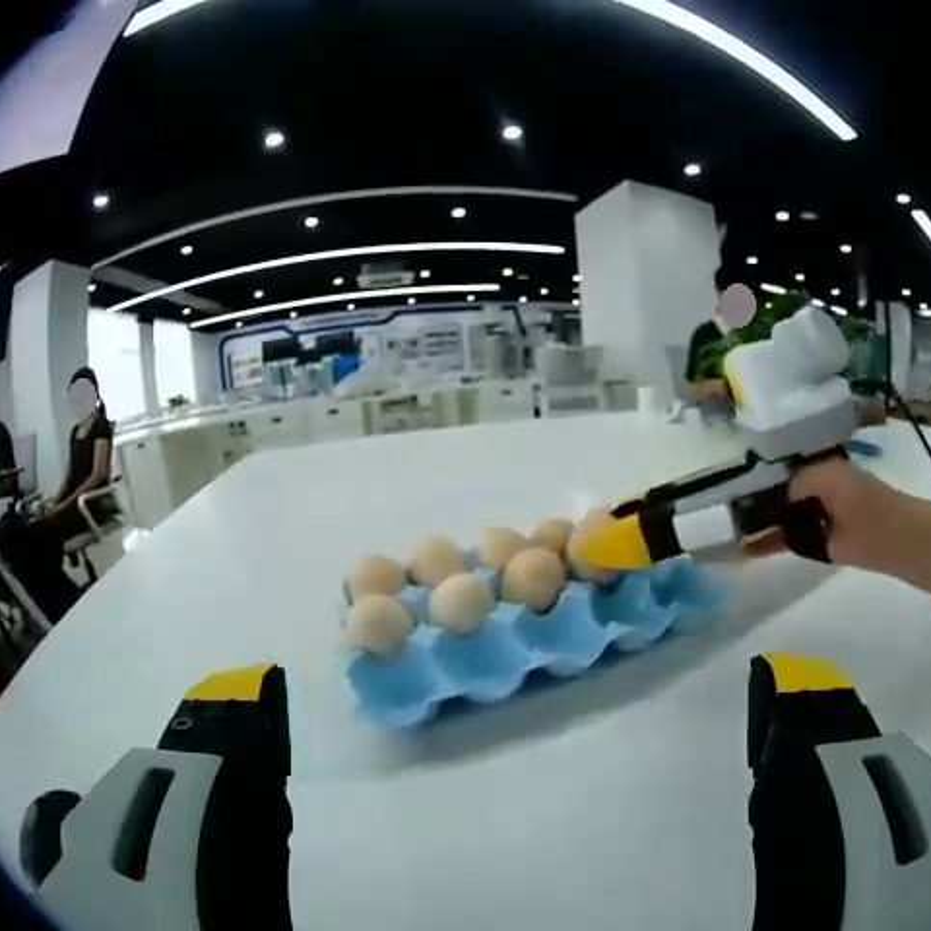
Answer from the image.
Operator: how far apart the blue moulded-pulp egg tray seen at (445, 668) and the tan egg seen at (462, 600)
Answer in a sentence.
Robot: It comes to 4.3 cm.
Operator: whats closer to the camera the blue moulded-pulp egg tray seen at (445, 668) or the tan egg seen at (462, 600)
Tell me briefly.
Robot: The blue moulded-pulp egg tray, I think.
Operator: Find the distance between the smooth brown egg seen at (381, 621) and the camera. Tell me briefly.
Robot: Around 21.1 cm.
